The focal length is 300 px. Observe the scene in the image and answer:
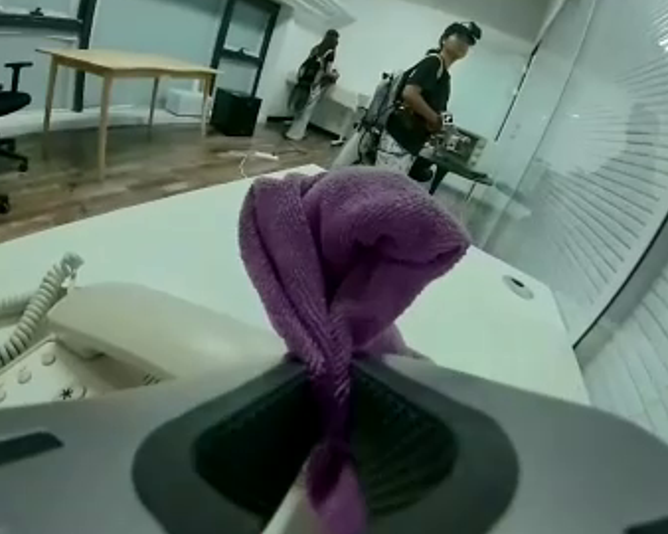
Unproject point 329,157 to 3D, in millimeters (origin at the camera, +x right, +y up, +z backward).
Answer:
(-64, 1427, -3711)

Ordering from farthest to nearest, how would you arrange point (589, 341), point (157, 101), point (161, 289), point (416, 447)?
1. point (157, 101)
2. point (589, 341)
3. point (161, 289)
4. point (416, 447)

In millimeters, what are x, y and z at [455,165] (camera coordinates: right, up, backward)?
(831, 664, -1850)

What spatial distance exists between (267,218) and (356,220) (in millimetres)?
32

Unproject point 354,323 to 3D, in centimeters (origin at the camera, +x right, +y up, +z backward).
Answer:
(0.7, -2.0, -10.7)

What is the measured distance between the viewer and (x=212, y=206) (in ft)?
1.221

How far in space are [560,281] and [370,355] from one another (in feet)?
2.116

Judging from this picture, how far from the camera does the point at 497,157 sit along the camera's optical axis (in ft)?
6.398

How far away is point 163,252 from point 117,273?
0.053m

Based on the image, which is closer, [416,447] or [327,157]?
[416,447]

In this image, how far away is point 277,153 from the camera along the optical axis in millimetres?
3151

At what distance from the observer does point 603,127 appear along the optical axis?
554 mm

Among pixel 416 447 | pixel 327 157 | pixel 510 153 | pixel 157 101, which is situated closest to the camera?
pixel 416 447

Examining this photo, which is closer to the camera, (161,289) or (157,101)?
(161,289)

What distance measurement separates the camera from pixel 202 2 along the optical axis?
7.610ft

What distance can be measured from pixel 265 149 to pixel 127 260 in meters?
3.235

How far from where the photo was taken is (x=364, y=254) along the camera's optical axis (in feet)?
0.343

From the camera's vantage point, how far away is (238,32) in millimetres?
2962

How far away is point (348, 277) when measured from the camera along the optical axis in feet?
0.348

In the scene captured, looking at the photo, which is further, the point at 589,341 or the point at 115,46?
the point at 115,46

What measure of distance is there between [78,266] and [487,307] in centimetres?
48.3

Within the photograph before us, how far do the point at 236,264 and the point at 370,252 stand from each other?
0.234m

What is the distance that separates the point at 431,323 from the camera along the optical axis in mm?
351
